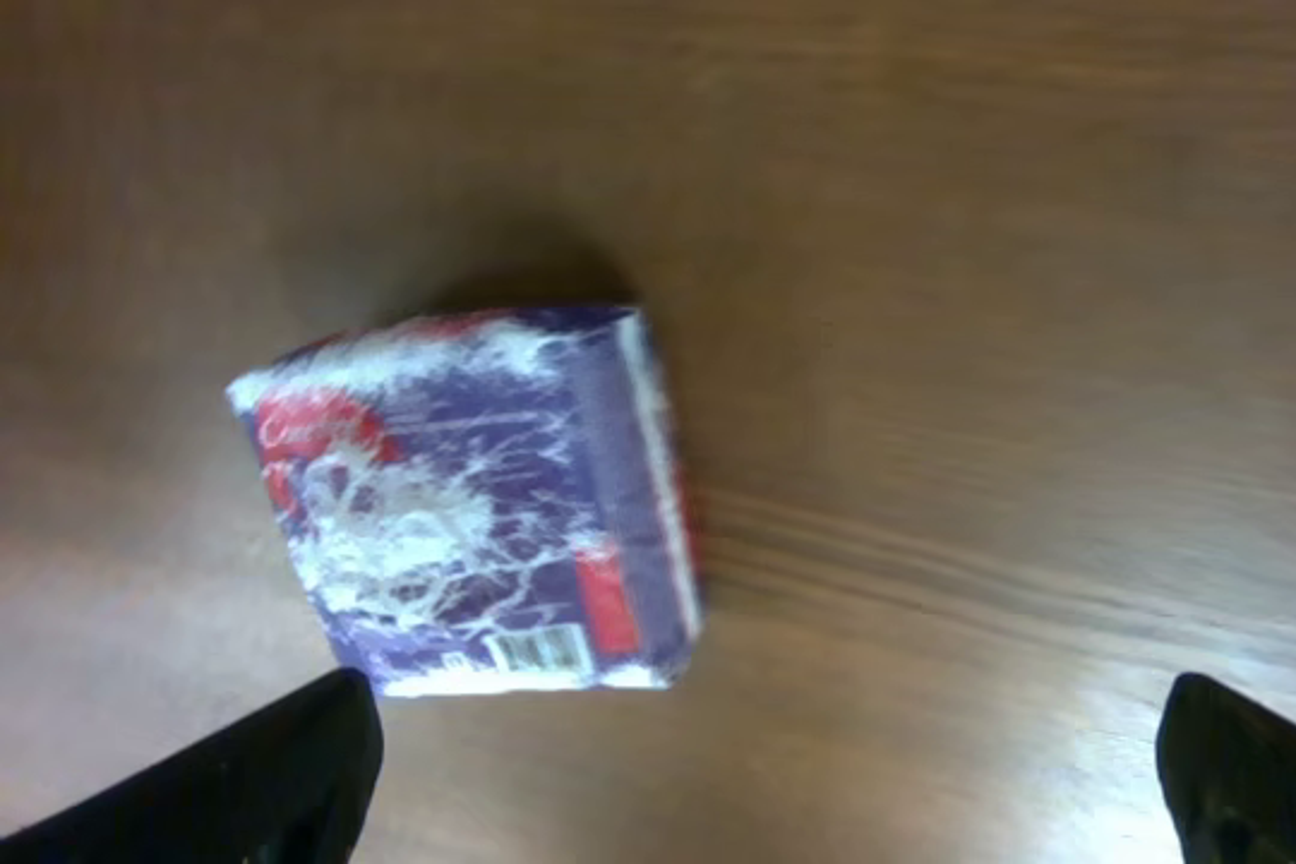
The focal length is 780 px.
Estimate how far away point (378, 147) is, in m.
0.27
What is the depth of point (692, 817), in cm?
32.7
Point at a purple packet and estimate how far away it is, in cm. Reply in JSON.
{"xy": [462, 435], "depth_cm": 22.5}
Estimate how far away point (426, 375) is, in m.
0.22
